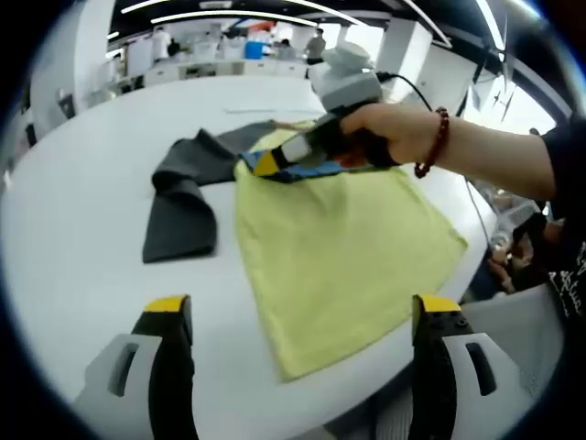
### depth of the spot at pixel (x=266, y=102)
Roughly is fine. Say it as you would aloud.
fifty centimetres

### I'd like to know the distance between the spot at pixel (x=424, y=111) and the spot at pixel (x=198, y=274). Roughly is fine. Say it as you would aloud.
twenty-six centimetres

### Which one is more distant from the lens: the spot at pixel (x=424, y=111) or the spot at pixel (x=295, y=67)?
the spot at pixel (x=295, y=67)

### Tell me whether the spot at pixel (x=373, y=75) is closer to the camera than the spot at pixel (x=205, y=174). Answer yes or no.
yes

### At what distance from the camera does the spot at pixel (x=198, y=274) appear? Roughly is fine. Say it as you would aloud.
sixteen centimetres

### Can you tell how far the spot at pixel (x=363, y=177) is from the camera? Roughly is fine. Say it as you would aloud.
thirty-two centimetres

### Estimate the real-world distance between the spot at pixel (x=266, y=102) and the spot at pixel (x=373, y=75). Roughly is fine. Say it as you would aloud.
forty-four centimetres

